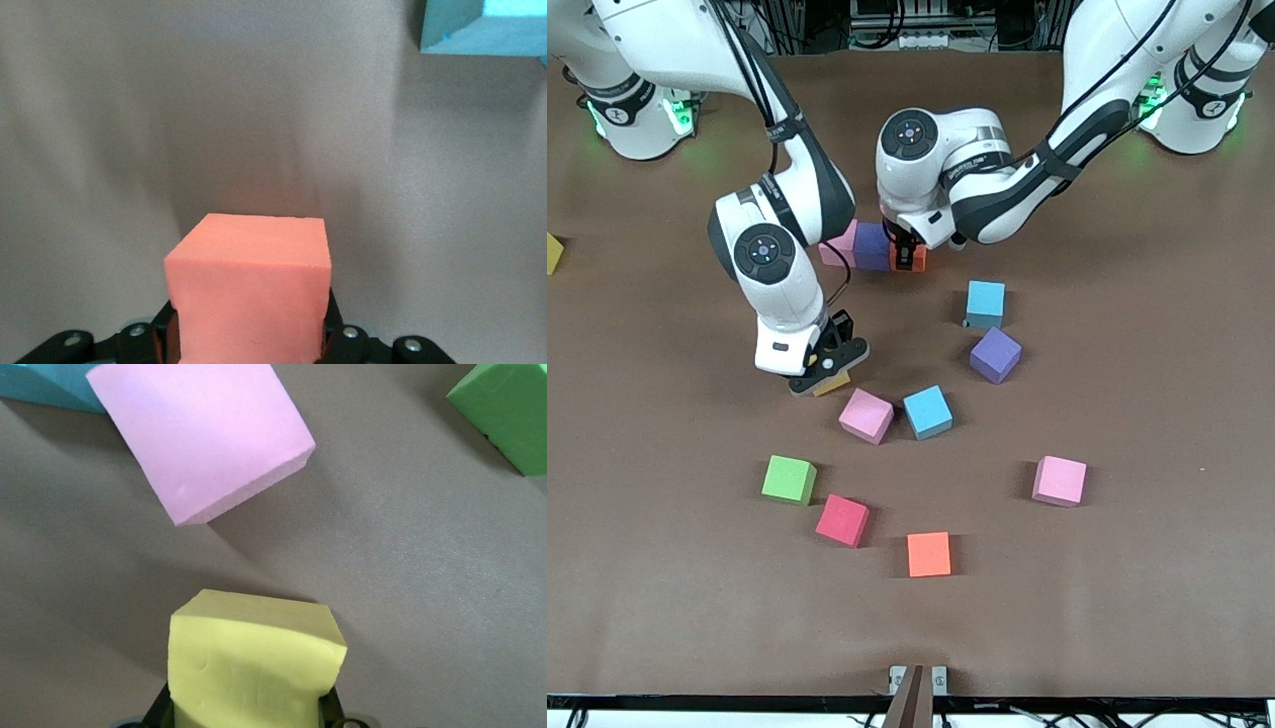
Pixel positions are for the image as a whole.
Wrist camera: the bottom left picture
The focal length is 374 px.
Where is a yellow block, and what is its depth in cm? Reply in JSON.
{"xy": [254, 696], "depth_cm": 13.1}
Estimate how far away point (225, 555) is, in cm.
19.7
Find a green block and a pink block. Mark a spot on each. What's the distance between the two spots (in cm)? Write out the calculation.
Green block: pixel (531, 406), depth ~ 14.8 cm
Pink block: pixel (201, 430), depth ~ 13.3 cm
Difference across the image ~ 13.0 cm
Depth difference = 14.8 - 13.3 = 1.5 cm
Total distance = sqrt(difference across the image**2 + depth difference**2) = sqrt(13.0**2 + 1.5**2) = 13.1 cm
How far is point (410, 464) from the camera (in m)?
0.191
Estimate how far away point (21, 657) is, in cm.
20.4
